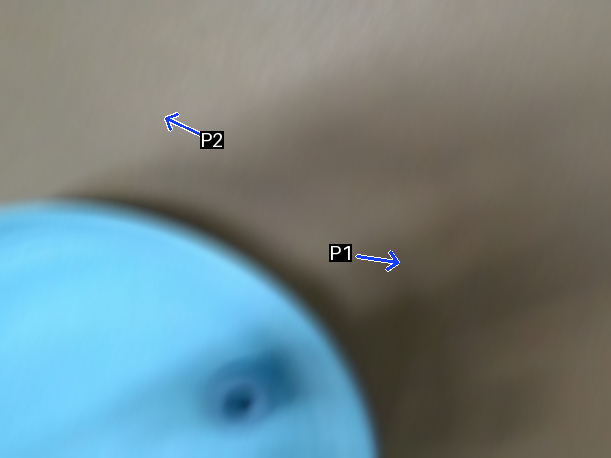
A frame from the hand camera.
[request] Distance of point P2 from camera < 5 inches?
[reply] no
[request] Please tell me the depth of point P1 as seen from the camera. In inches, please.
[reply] I'd estimate 8.0 inches.
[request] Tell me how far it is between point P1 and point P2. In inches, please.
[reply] I get 3.7 inches.
